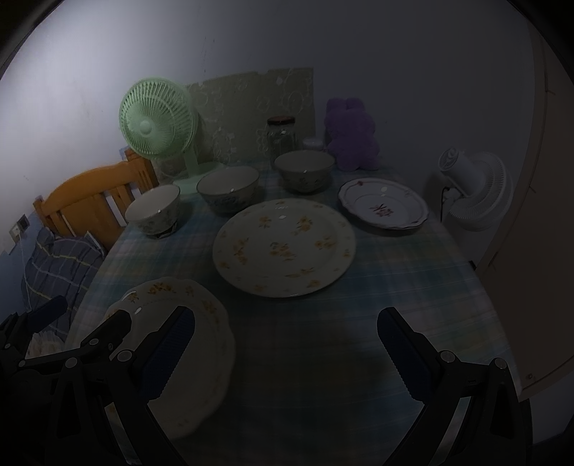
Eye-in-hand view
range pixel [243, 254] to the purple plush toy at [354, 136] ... 409 millimetres.
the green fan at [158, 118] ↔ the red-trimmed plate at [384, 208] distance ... 496 millimetres.
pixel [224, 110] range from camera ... 539 millimetres.
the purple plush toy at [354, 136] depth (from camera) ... 491 millimetres.
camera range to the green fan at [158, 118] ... 346 millimetres.
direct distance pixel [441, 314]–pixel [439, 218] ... 531 millimetres.
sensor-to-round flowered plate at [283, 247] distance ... 339 millimetres.
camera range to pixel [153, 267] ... 337 millimetres.
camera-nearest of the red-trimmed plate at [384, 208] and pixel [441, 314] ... Pixel [441, 314].
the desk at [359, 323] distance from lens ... 241 millimetres.
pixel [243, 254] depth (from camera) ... 323 millimetres.
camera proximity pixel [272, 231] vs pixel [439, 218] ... Pixel [272, 231].
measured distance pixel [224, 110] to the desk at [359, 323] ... 628 millimetres.
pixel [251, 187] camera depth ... 378 millimetres.
